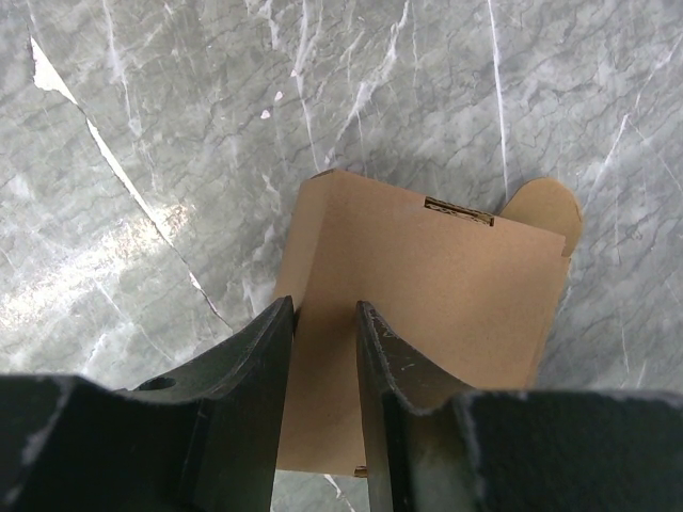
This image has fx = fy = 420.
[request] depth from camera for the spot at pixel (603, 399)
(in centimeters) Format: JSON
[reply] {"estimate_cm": 3.3}
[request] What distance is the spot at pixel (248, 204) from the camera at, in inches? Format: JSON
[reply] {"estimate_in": 7.8}
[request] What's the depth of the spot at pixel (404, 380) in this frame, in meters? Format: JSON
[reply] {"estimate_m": 0.078}
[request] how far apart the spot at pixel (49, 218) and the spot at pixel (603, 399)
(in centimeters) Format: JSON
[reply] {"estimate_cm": 20.9}
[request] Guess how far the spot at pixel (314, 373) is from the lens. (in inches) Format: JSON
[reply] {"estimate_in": 5.8}
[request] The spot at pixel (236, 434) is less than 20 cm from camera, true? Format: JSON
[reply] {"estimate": true}
